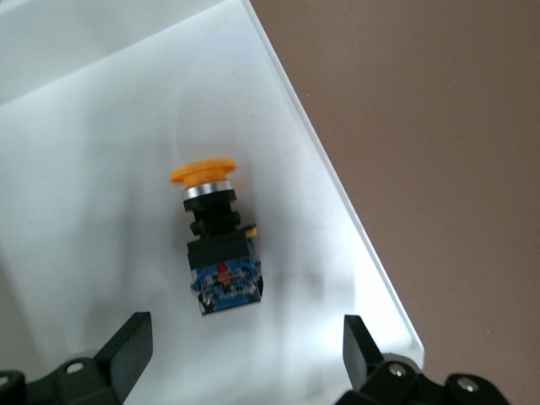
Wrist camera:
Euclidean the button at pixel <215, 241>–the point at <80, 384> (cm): 10.0
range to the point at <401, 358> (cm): 19.6
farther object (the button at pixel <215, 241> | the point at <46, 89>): point at <46, 89>
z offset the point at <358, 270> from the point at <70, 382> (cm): 10.7
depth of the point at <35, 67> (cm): 21.4
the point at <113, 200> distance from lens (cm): 21.8
